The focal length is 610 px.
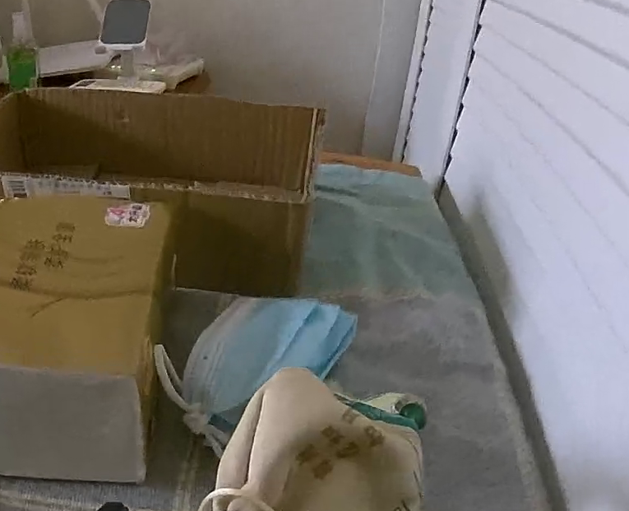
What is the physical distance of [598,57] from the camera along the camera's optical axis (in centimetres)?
27.7

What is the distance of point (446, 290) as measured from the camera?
1.187 feet

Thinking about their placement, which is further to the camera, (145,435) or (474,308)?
(474,308)

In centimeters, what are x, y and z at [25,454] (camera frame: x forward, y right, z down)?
(20.5, -10.9, 7.2)

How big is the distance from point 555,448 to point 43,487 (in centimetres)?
23.3

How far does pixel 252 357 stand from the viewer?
24.2 centimetres

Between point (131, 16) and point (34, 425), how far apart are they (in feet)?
2.316

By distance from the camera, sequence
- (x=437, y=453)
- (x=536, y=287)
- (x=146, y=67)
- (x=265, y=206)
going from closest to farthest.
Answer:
(x=437, y=453) → (x=265, y=206) → (x=536, y=287) → (x=146, y=67)

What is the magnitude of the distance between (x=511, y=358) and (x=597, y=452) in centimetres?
11.2

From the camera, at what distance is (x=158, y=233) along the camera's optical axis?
270 millimetres

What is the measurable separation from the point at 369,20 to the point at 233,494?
968mm

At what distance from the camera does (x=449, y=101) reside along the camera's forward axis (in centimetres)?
54.9

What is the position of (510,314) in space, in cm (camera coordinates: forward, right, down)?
(36.1, 11.9, 3.2)

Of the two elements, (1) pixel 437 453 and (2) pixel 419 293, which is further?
(2) pixel 419 293

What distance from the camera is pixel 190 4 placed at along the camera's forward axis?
95.3 centimetres

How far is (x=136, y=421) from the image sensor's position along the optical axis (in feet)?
0.661

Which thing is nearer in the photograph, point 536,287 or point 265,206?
point 265,206

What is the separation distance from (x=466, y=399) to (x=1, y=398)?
20.5 cm

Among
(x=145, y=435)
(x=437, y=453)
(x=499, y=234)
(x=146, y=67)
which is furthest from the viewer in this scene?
(x=146, y=67)

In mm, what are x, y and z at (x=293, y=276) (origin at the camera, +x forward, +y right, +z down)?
(328, -11, 11)

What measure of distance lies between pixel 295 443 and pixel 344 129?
3.247 ft

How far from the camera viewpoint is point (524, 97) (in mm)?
379

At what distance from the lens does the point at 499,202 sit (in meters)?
0.408
